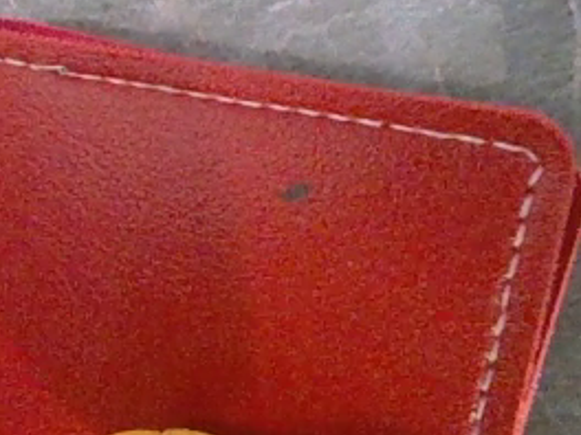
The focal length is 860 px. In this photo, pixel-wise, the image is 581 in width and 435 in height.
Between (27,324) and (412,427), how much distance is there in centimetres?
4.3

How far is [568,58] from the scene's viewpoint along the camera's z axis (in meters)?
0.09

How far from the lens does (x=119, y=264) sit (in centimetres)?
9.3

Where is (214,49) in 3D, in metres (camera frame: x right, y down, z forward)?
(-0.009, -0.021, 0.105)

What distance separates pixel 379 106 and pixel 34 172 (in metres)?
0.04

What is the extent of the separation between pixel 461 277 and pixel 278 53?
0.04 meters

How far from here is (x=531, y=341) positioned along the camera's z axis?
3.39 inches

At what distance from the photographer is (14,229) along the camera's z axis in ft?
0.31

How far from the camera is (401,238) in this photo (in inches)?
3.40

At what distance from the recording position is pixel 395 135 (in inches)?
3.34

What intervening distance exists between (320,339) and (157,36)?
4.4 cm

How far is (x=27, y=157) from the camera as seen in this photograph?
92mm

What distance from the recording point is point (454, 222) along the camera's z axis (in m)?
0.09

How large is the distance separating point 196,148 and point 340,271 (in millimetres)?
19

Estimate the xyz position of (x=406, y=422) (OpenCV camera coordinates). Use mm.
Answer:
(11, 20, 90)

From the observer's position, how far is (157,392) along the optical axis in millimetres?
95

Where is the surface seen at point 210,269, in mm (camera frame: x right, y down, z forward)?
(-9, 5, 91)

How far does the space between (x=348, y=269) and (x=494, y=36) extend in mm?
30
